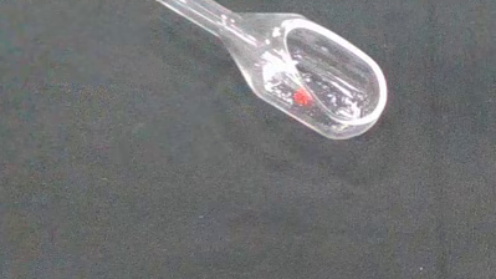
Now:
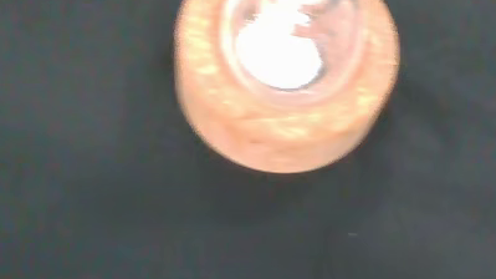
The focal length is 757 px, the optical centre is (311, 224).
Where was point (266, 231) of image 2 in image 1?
out of view
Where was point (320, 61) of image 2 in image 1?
out of view
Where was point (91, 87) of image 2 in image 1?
out of view
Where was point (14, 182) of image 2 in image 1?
out of view
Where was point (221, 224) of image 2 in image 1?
out of view
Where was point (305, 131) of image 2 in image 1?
out of view
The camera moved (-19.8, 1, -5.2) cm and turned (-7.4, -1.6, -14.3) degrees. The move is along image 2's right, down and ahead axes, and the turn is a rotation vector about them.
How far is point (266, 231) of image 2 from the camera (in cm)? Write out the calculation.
Match in image 1: out of view, so can't triangulate
Depth ≈ 27.7 cm
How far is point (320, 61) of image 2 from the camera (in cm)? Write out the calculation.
Match in image 1: out of view, so can't triangulate
Depth ≈ 26.8 cm
